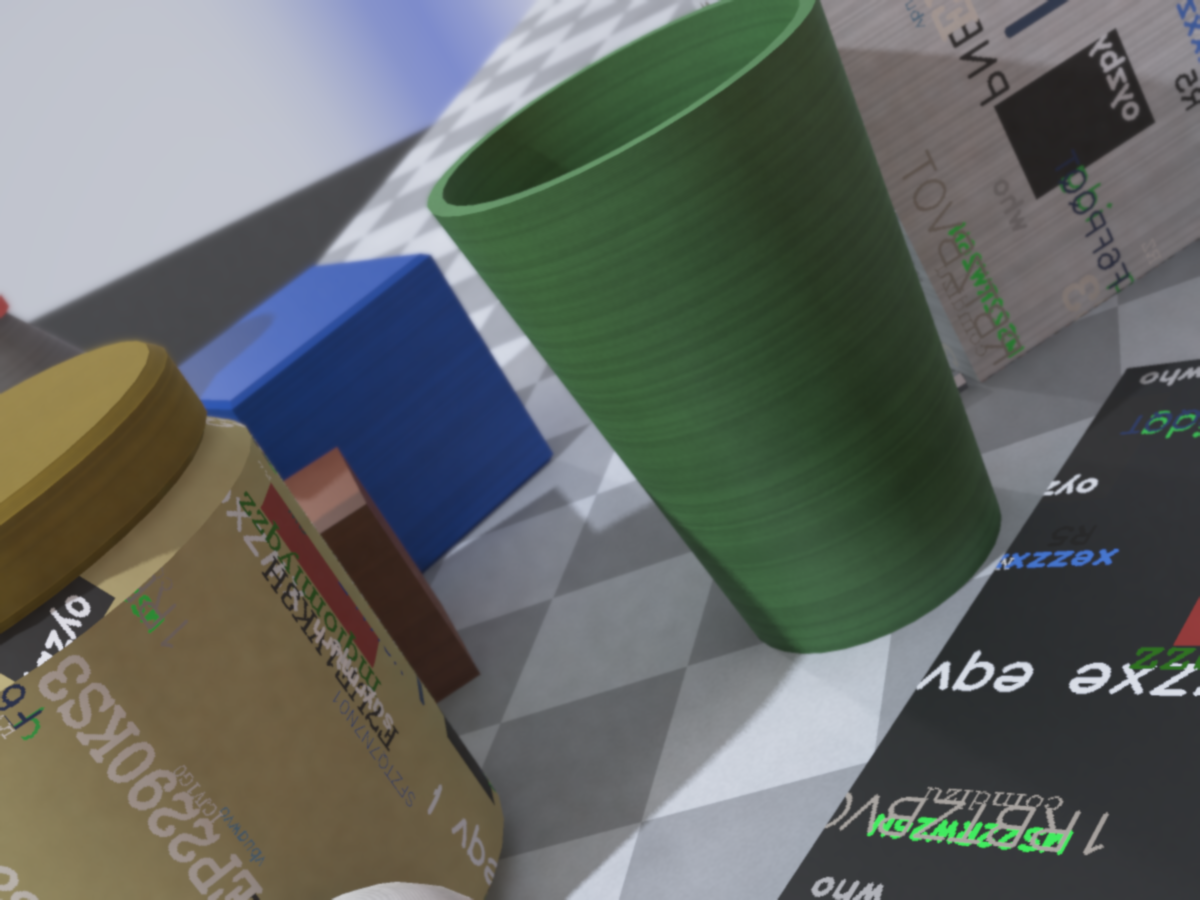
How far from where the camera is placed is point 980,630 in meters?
0.27

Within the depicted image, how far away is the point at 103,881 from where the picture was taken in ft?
0.81

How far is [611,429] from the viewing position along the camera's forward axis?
29.3 centimetres

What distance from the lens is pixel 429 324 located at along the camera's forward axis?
1.385ft

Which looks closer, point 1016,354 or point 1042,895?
point 1042,895

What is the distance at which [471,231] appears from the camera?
10.76 inches

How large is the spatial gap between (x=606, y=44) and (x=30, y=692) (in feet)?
2.23

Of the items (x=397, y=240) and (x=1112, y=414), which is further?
(x=397, y=240)

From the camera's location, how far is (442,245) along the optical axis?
69.3 centimetres

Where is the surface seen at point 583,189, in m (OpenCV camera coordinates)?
(-0.002, -0.038, 0.258)

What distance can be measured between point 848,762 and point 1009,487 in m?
0.07

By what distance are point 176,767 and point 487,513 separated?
0.19 m

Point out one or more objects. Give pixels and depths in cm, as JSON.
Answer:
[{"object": "cube", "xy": [378, 395], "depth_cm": 41.5}]

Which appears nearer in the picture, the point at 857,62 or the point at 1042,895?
the point at 1042,895

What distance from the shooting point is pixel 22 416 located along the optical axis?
0.916 ft

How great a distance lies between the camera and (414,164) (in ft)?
2.82

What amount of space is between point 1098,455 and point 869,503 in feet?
0.14

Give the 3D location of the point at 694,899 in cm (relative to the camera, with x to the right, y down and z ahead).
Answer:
(1.4, 6.8, 26.6)
